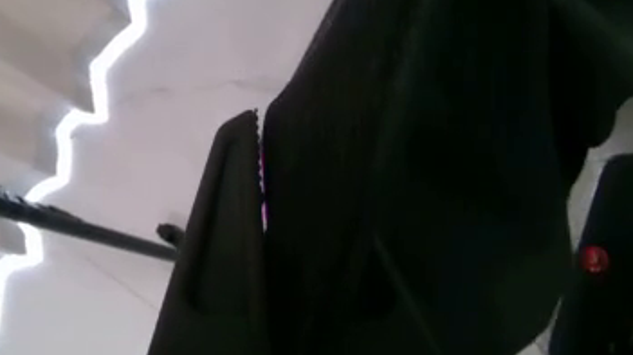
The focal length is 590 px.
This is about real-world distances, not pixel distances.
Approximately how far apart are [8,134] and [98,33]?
0.353 m

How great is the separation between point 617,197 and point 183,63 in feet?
3.070

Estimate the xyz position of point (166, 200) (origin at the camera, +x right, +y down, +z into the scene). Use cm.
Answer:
(-33.2, 5.3, 126.6)

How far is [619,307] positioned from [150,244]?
0.623m

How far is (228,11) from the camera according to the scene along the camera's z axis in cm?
135.8

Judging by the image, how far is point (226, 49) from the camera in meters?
1.330

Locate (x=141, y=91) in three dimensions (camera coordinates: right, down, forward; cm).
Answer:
(-42.5, -20.9, 137.3)

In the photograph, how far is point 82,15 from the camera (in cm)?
144.0

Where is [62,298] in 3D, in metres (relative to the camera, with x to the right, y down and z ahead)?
(-0.581, 0.280, 1.280)

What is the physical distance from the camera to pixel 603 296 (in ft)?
2.479

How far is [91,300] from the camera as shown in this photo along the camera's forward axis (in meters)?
1.255

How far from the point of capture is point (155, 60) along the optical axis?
1.386 m

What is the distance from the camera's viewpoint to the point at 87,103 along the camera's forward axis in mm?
1416

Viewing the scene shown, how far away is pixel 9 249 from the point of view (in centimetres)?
137.0

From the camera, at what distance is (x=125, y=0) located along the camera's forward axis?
1.474m

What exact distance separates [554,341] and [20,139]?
125.6 centimetres

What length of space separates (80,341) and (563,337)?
3.124ft

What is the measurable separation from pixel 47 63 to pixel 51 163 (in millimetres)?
257
